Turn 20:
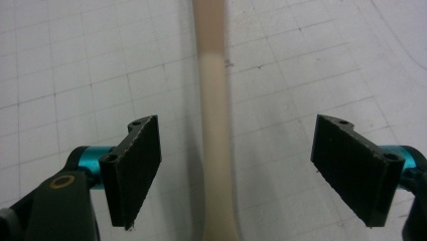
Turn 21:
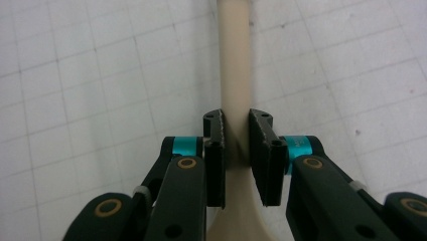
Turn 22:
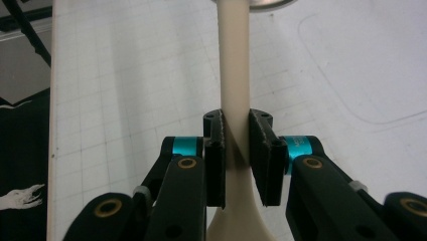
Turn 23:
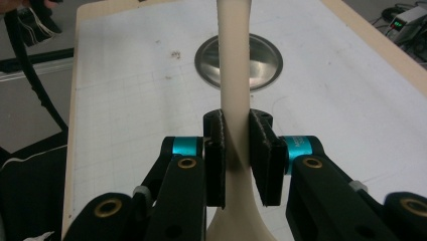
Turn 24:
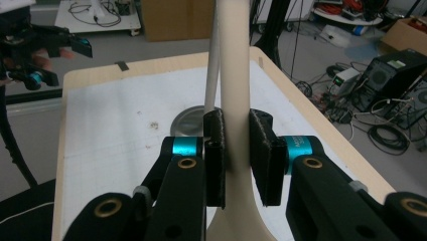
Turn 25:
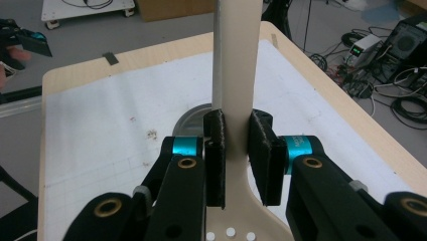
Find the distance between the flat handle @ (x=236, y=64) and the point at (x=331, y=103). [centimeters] 43.2 cm
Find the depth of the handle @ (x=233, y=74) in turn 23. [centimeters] 8.9 cm
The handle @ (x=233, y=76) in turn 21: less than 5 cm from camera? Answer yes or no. no
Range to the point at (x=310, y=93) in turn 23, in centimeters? 33.3 cm
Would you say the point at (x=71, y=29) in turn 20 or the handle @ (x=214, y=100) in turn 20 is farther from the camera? the point at (x=71, y=29) in turn 20
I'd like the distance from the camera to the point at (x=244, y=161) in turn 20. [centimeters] 12.4 cm
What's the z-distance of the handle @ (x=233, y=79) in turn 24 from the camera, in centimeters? 9.0 cm
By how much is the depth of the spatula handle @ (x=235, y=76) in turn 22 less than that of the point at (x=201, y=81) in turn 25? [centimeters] 36.9 cm
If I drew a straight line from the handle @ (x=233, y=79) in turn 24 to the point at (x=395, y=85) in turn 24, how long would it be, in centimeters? 181.8 cm
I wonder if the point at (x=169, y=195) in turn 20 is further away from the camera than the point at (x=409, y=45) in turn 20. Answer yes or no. no
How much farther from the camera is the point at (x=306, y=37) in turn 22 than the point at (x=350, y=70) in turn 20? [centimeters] 10.4 cm
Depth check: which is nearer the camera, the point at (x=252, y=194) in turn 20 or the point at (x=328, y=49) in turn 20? the point at (x=252, y=194) in turn 20
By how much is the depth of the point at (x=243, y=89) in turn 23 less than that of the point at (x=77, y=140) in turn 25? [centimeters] 27.7 cm
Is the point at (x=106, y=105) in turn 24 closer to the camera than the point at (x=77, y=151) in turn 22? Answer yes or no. no
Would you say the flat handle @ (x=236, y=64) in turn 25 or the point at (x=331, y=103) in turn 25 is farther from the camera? the point at (x=331, y=103) in turn 25
